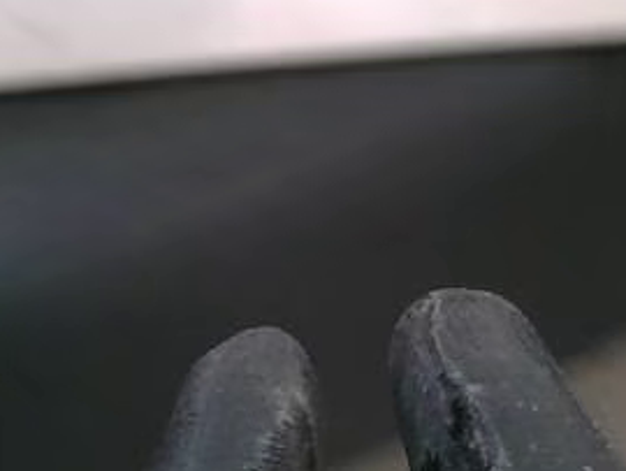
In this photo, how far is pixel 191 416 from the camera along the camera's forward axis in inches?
2.98

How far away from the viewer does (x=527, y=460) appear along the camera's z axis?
0.219ft

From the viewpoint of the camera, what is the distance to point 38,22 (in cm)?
25.1

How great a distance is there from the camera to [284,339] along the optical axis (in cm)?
9.3

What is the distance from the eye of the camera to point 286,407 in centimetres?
7.9

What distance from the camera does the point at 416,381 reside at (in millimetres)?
84

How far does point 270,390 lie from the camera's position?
0.081 m
